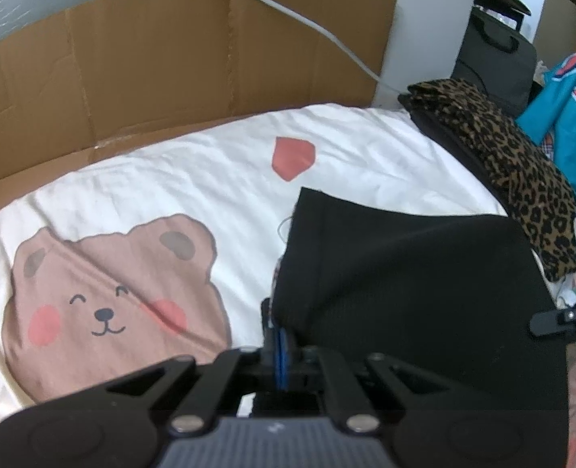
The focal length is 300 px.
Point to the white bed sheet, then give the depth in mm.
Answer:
(182,183), 288 mm

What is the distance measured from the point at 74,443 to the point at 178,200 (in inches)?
9.92

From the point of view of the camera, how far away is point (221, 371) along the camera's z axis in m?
0.081

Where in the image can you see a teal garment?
(573, 114)

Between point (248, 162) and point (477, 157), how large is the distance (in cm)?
28.6

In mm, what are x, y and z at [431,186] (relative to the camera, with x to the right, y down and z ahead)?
(171, -59, 319)

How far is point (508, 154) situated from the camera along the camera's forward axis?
11.00 inches

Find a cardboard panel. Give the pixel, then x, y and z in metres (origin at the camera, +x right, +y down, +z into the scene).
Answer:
(158,74), at (-0.172, -0.222, 0.332)

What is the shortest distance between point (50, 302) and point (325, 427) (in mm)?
243

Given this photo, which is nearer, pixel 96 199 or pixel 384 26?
pixel 96 199

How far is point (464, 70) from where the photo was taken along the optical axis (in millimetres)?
623

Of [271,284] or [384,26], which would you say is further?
[384,26]

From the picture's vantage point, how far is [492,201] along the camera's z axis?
11.71 inches

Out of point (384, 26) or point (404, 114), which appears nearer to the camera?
point (384, 26)

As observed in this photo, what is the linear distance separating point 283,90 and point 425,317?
359 millimetres

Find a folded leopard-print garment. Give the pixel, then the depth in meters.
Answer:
(508, 163), 0.274 meters

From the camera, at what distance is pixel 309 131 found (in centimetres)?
36.9

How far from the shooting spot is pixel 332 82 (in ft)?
1.338

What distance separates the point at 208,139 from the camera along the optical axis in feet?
1.125

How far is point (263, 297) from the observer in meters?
0.212

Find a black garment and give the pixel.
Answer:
(420, 279)

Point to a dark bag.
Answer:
(496, 58)

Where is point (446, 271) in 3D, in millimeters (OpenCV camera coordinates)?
(129, 28, 214)
